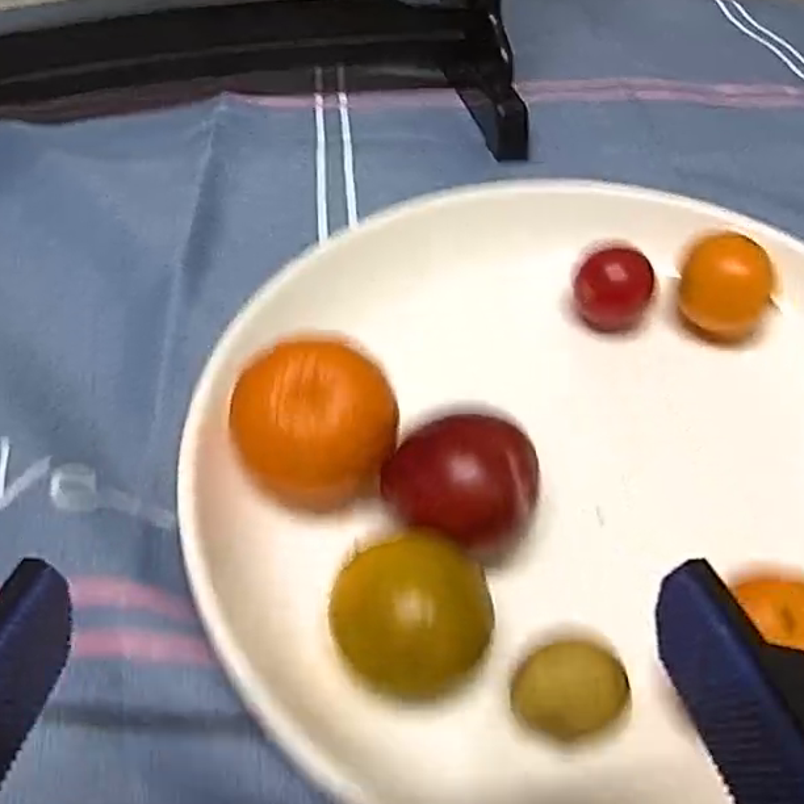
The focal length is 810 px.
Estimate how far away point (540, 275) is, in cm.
29.5
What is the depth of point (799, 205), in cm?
34.6
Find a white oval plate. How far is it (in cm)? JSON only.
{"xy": [677, 449], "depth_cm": 24.3}
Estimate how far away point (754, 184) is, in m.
0.359
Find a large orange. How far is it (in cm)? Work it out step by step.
Position in the image: (312, 407)
Edge pixels: (276, 344), (353, 498)
Apparent size = √((353 − 276)² + (498 − 344)²) = 172 px
Actual size ≈ 4.6 cm
Depth = focal length × actual size / apparent size = 810 × 4.6 / 172 = 21.7 cm
